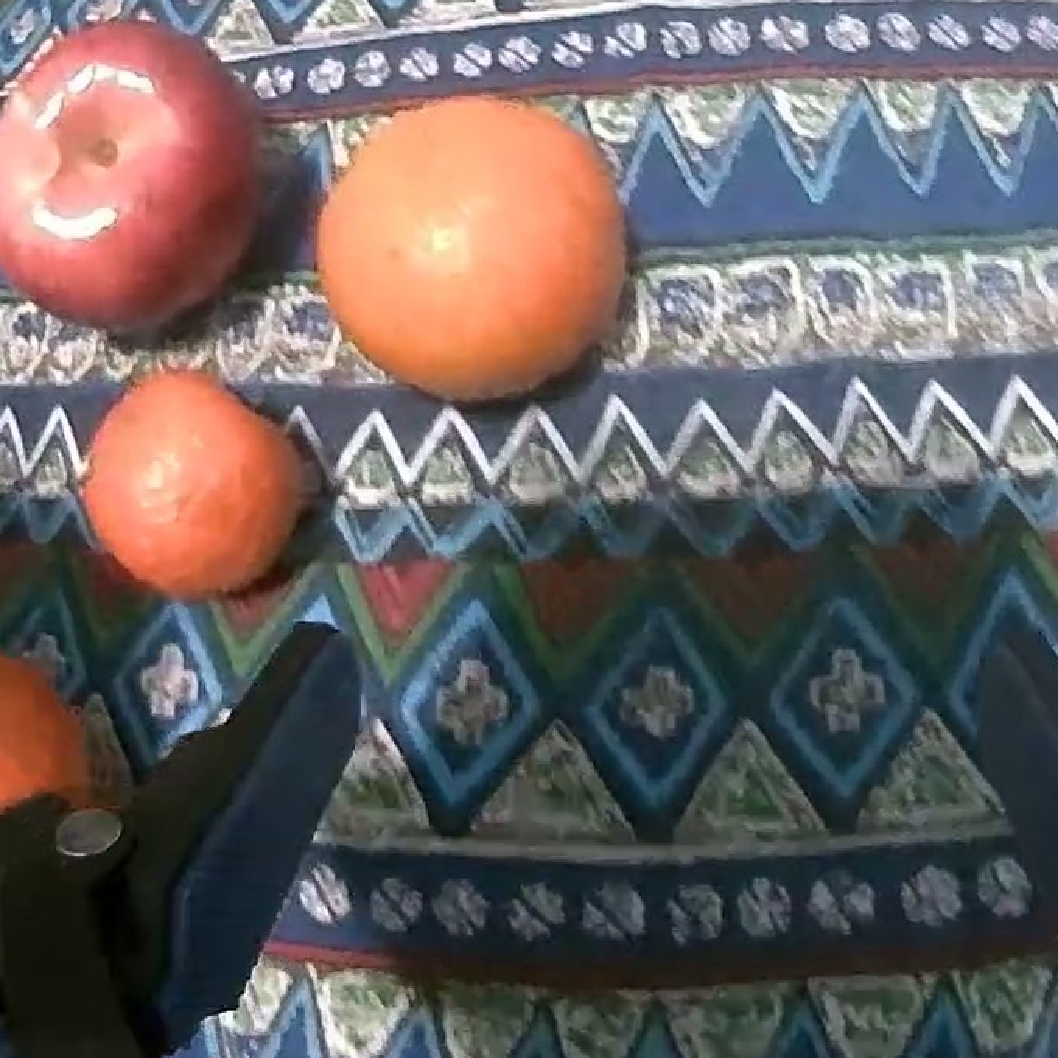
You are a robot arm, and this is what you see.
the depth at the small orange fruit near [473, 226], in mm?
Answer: approx. 169 mm
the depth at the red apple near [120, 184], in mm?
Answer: approx. 175 mm
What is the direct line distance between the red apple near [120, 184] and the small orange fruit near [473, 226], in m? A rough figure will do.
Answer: approx. 0.08 m
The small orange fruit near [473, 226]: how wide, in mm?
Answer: approx. 61 mm
